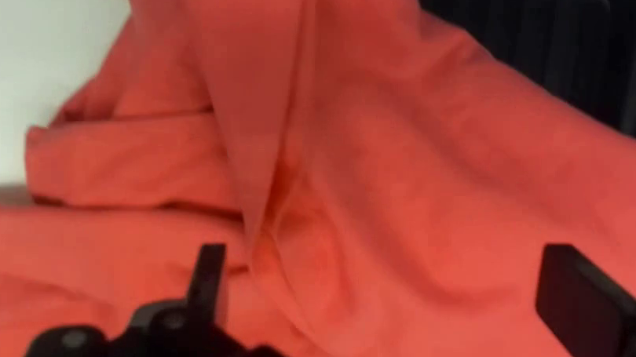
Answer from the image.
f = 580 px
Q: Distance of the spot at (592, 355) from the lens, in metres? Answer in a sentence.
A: The camera sees the spot at (592, 355) at a depth of 0.14m.
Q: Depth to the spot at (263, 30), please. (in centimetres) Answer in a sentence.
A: The spot at (263, 30) lies at roughly 25cm from the camera.
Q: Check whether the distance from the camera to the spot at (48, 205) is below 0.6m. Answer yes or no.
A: yes
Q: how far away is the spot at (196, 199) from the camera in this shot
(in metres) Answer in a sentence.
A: The distance between the lens and the spot at (196, 199) is 0.28m.
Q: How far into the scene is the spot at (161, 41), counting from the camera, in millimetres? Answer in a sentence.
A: The depth of the spot at (161, 41) is 268mm.
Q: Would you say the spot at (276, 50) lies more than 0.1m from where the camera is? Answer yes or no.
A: yes
